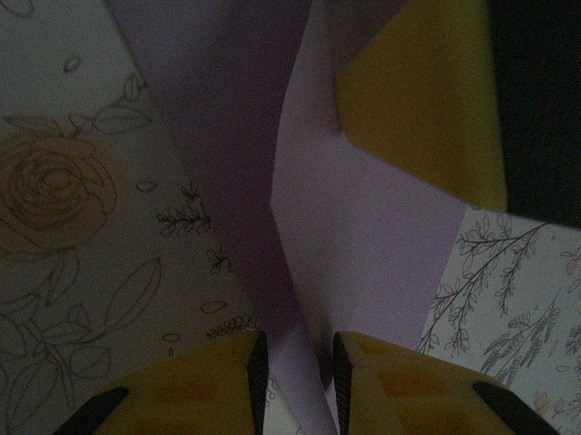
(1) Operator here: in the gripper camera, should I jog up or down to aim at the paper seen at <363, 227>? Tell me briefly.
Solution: Go up.
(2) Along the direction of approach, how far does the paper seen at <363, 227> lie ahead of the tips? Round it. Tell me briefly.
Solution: The paper seen at <363, 227> is 3 centimetres ahead.
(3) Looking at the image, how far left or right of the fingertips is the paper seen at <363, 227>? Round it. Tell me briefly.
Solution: 2 centimetres to the right to line up with the paper seen at <363, 227>.
